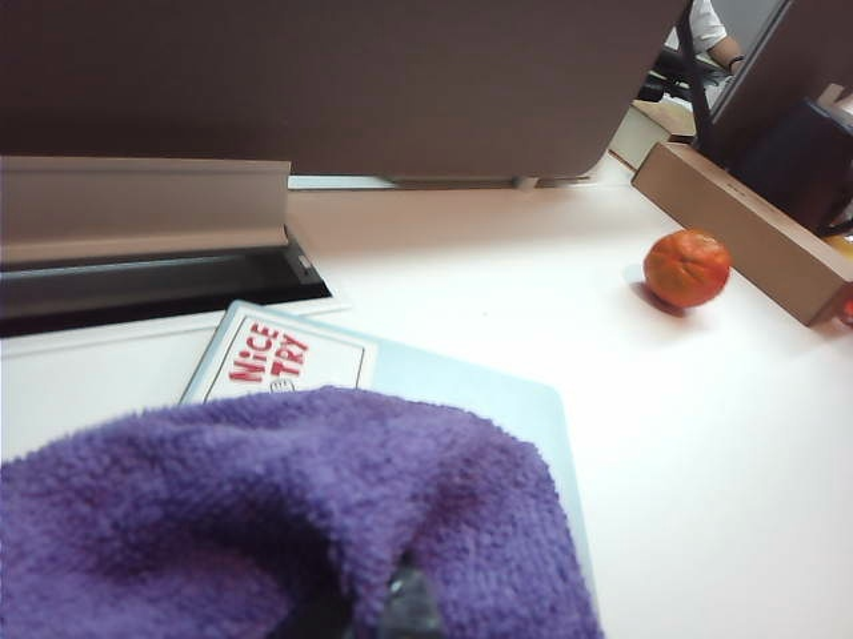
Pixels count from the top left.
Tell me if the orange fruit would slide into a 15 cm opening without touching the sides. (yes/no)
yes
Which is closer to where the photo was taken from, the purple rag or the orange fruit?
the purple rag
